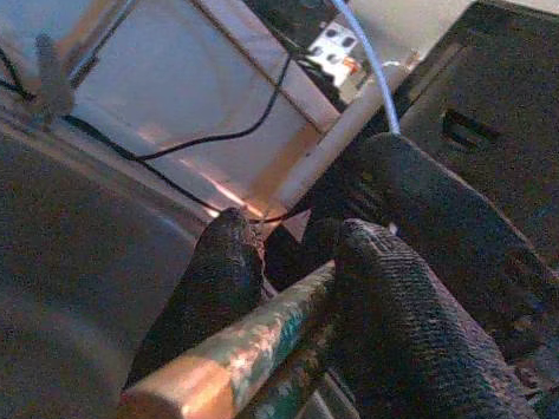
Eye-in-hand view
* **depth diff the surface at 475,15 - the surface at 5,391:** 0.123 m
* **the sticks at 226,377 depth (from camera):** 0.058 m
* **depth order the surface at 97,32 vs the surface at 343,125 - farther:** The surface at 343,125
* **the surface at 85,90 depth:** 0.500 m
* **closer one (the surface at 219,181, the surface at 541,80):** The surface at 541,80
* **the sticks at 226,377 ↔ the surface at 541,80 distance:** 0.498 m
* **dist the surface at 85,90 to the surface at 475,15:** 0.432 m
